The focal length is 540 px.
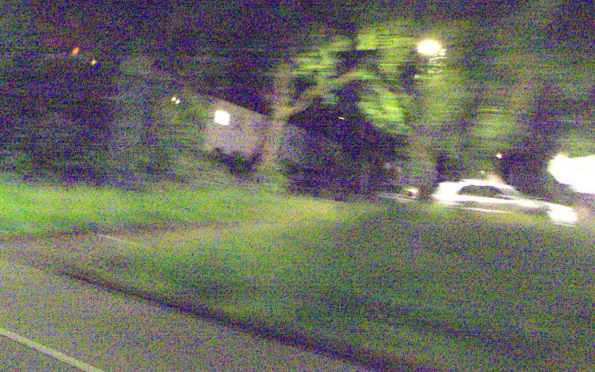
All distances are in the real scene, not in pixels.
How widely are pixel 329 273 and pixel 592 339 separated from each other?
125 inches

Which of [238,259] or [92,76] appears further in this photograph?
[92,76]

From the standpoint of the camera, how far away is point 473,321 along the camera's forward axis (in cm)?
518

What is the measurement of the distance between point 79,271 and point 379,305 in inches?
158

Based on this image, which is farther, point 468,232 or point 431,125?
point 431,125

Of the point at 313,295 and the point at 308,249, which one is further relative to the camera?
the point at 308,249

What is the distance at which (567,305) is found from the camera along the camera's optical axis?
17.8 ft

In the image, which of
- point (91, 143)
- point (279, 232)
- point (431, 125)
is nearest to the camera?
point (279, 232)

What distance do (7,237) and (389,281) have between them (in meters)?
6.84

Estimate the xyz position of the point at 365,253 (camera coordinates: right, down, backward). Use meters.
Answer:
(0.99, 0.95, -7.79)

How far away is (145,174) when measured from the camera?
16.6 meters

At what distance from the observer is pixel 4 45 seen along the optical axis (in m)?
16.3

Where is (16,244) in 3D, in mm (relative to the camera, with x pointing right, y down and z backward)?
(-4724, 962, -9256)

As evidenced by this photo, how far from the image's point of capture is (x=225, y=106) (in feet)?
139

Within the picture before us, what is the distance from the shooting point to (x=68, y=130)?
625 inches

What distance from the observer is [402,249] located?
26.8 ft

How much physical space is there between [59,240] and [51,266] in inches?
89.1

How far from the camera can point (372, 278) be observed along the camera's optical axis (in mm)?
6757

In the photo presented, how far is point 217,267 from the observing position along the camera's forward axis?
295 inches

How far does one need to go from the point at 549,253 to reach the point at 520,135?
623cm

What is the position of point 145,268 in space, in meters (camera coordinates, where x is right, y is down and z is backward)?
(-2.04, 1.07, -7.34)

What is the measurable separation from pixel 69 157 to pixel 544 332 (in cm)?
1417

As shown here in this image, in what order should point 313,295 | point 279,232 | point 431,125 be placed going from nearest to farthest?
point 313,295 → point 279,232 → point 431,125
